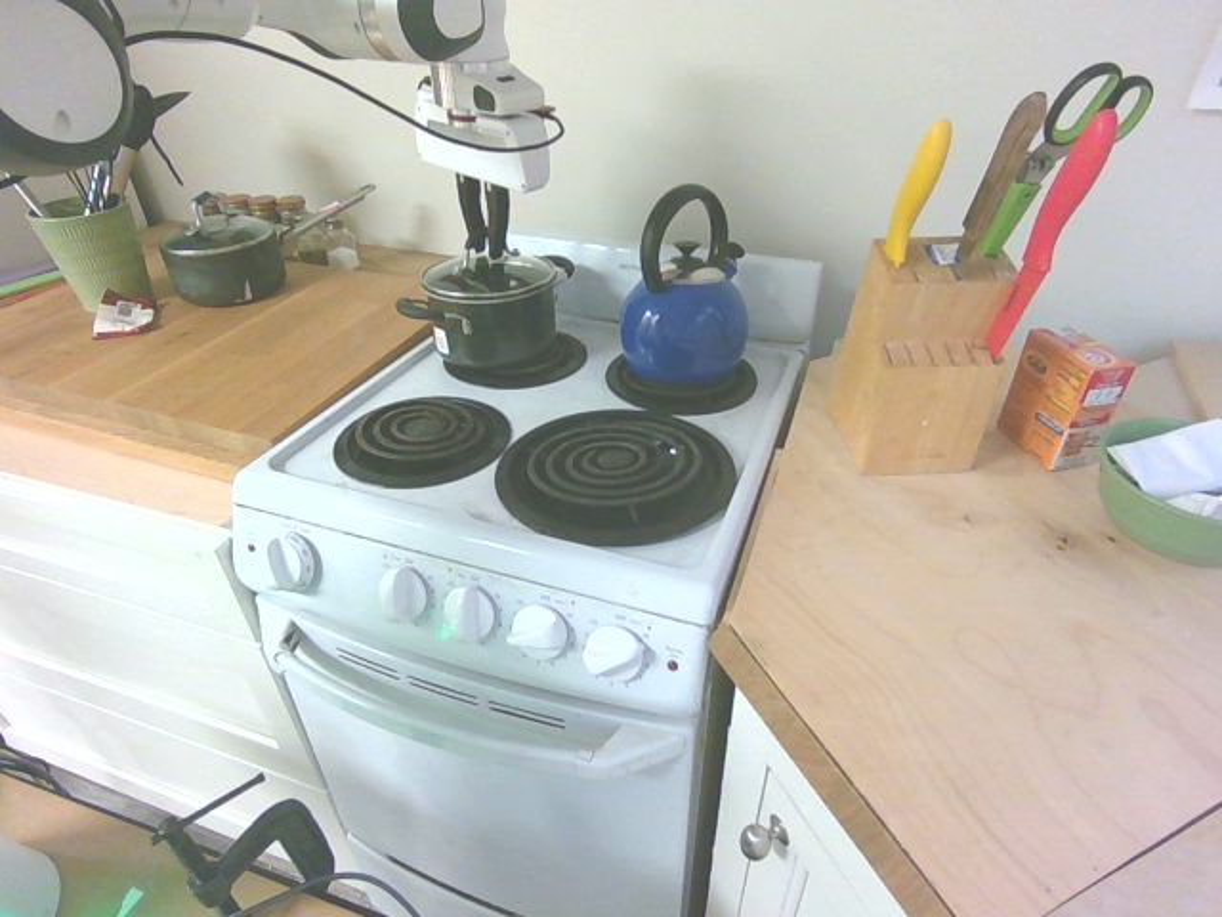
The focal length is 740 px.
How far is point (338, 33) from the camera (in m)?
0.692
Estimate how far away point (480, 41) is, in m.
0.743
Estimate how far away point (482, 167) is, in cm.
82.4
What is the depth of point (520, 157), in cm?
77.0
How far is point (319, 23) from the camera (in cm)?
69.1
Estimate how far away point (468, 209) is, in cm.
88.7
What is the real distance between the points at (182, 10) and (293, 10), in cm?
22.3
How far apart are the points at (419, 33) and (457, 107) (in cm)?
11.7
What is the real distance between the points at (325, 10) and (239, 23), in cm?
19.3
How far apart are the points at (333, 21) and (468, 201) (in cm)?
23.6
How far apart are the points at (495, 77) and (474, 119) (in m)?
0.052
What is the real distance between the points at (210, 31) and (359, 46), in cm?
21.6
